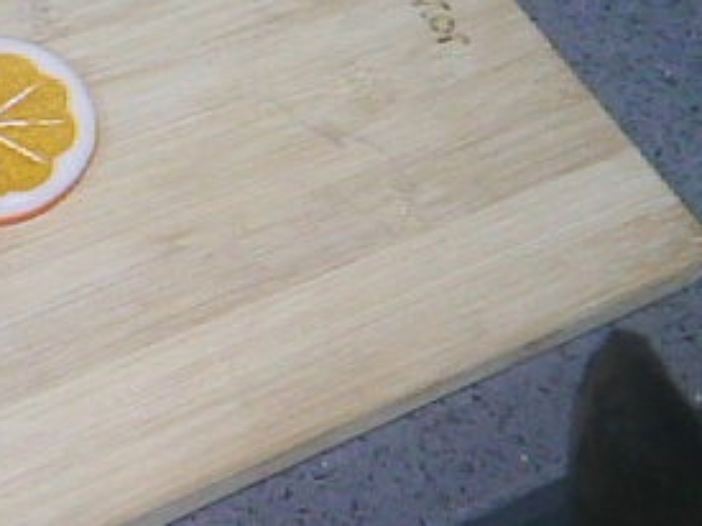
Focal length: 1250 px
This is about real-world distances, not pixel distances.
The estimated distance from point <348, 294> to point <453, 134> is 58 mm.
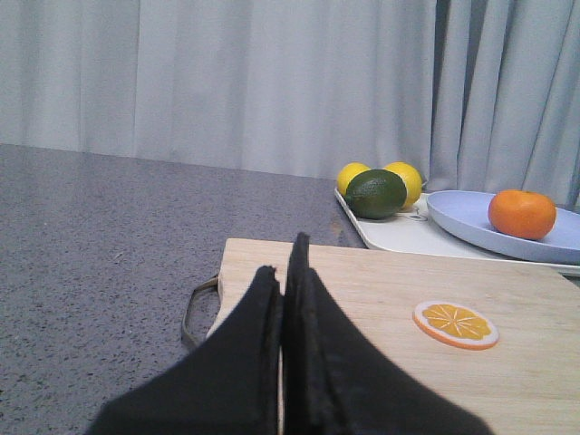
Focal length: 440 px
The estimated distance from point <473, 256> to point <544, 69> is 448 mm.
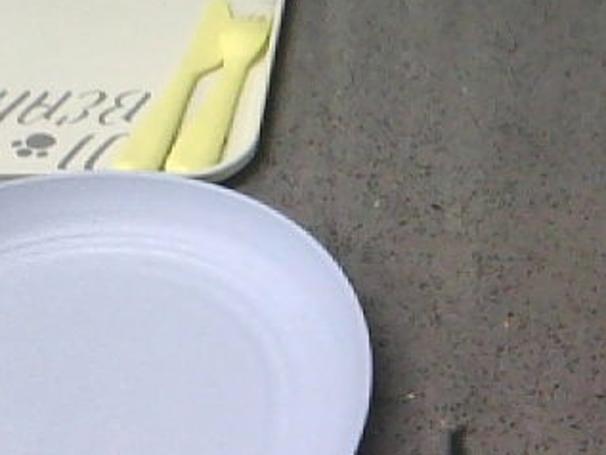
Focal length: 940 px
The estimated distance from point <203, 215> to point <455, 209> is 113 mm.
